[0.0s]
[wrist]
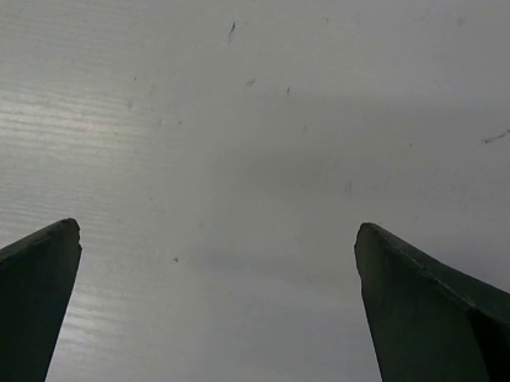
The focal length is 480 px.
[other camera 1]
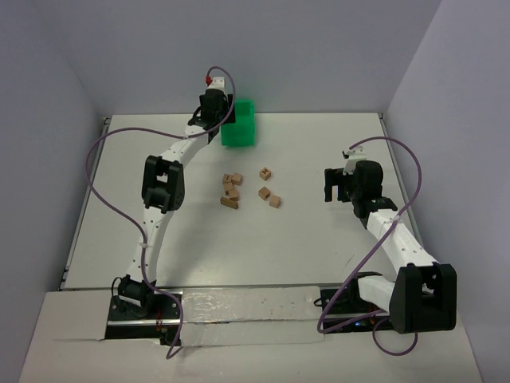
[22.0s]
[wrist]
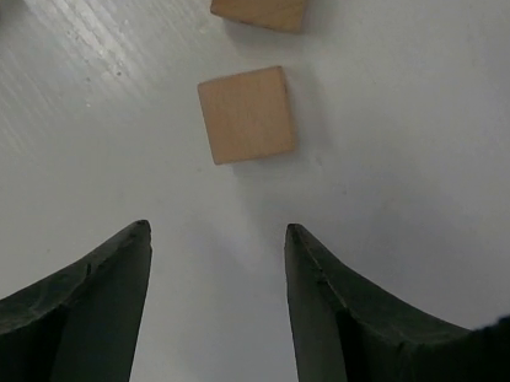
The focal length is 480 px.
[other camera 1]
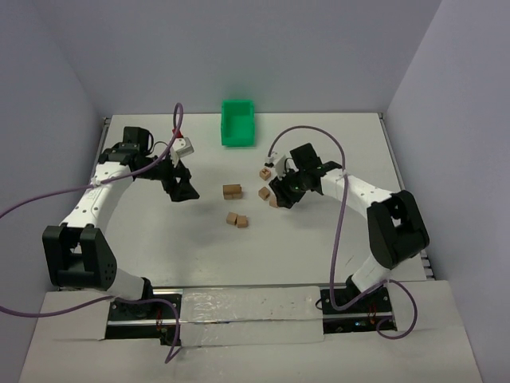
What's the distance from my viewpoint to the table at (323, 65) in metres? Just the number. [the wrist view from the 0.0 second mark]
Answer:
0.250
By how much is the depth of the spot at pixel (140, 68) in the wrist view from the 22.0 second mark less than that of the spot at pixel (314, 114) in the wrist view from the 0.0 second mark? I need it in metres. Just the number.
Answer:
0.056
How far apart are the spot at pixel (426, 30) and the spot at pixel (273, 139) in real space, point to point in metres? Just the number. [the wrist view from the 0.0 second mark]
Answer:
0.098
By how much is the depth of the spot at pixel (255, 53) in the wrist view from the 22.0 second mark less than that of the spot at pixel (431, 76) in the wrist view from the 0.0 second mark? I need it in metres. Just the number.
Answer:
0.063
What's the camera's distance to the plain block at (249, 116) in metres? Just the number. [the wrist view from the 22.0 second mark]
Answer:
0.167
